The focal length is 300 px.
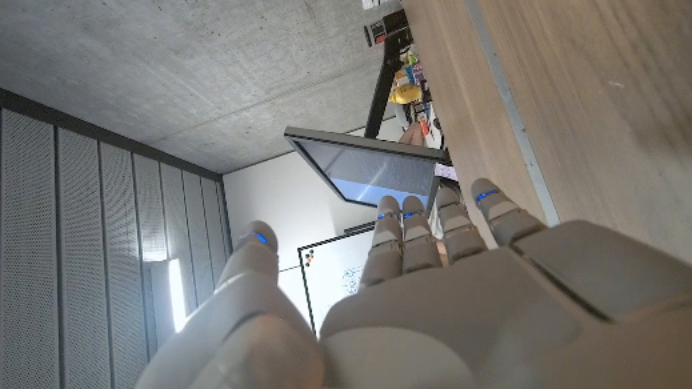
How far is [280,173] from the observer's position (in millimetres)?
2488

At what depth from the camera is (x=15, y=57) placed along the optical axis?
43.85 inches

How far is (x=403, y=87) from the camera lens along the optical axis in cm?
128.3

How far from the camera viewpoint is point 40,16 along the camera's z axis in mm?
995

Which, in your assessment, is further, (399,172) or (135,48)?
(135,48)

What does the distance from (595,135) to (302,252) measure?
6.571 ft

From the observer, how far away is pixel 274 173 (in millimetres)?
2497

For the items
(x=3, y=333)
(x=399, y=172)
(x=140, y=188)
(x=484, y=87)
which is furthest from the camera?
(x=140, y=188)

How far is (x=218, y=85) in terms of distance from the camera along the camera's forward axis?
152.9 centimetres

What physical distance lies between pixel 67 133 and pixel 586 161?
6.429 ft

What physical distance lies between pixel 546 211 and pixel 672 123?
0.129m

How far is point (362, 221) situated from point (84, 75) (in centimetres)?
174.9

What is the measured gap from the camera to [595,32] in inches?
5.53

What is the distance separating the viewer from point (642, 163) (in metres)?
0.134

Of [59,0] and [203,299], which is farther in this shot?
[203,299]

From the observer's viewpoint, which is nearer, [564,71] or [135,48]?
[564,71]

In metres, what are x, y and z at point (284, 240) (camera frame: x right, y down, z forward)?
(-0.493, 0.340, 2.379)

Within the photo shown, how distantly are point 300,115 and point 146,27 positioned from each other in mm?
989

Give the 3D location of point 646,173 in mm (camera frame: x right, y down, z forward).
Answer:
(136, -9, 133)

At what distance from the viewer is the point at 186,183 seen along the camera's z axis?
2.141m

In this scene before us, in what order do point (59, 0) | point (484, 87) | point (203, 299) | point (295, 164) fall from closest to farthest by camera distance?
point (484, 87) < point (59, 0) < point (203, 299) < point (295, 164)

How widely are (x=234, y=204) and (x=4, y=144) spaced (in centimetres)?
140.4

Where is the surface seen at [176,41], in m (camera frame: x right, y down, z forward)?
(-0.696, -0.577, 1.220)
